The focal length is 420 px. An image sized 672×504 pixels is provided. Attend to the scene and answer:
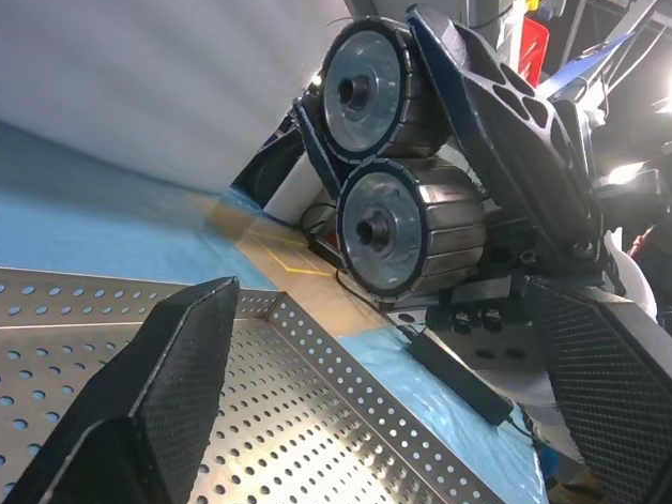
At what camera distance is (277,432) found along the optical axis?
0.30 m

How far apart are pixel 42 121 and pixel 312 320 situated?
14.47 inches

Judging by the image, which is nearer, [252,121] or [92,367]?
[92,367]

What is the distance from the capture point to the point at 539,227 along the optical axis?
0.11 m

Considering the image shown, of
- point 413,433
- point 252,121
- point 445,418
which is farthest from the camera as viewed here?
point 252,121

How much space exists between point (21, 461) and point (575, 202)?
0.754 ft

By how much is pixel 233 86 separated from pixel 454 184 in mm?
589

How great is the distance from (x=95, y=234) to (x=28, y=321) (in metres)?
0.16

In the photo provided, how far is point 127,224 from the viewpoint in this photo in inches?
17.35

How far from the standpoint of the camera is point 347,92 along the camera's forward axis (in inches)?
4.65

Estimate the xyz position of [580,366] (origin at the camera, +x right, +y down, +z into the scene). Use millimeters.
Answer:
(46, 22, 78)

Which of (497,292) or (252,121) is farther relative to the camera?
(252,121)

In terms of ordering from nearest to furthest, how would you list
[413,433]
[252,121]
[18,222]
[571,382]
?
[571,382], [18,222], [413,433], [252,121]

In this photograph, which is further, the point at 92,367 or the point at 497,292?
the point at 92,367

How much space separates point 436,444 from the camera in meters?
0.39

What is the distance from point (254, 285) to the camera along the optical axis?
20.89 inches

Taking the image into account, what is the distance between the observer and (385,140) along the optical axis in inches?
4.34

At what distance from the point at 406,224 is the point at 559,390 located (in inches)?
2.03

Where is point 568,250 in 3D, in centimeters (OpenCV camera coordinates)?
(6.0, 0.0, 10.8)

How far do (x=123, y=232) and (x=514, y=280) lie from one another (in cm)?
40.2

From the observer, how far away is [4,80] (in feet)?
1.32

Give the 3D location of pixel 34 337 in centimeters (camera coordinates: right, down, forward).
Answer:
(-17.1, 4.9, 23.4)

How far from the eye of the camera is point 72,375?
230 mm
